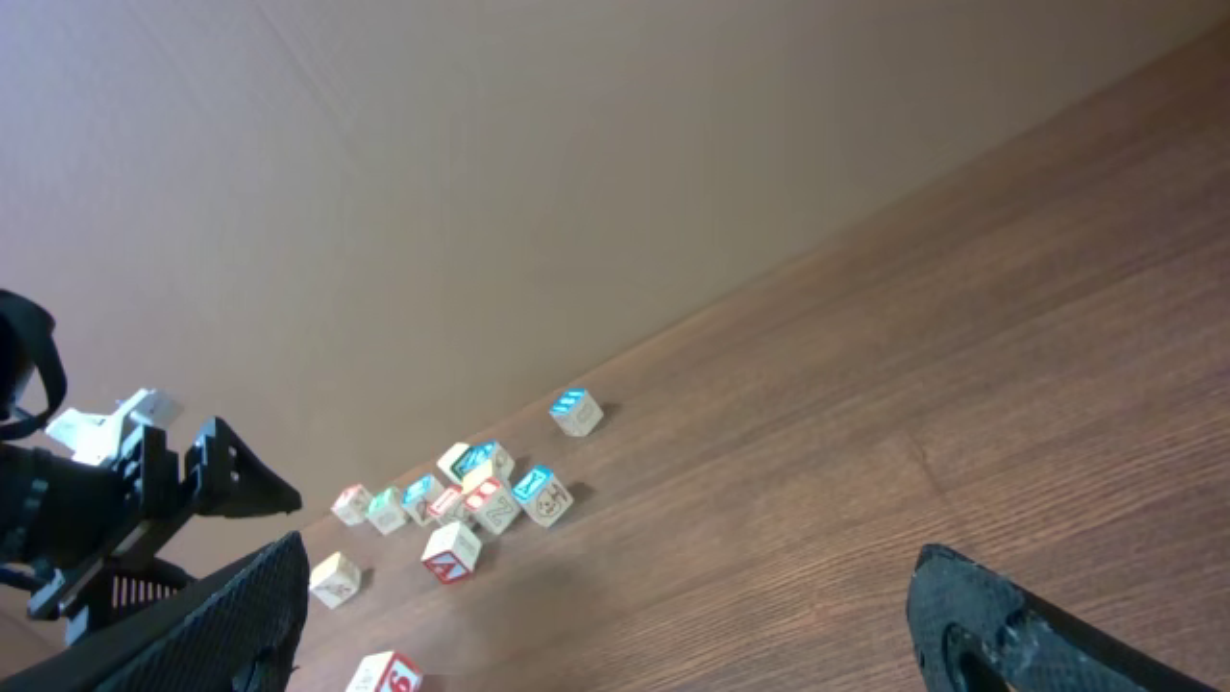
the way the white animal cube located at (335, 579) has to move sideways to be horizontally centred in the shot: right.
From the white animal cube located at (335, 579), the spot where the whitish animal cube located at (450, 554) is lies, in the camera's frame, 12.0 cm to the right, 4.8 cm up and 7.6 cm back.
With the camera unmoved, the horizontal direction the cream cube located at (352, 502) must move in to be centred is right.
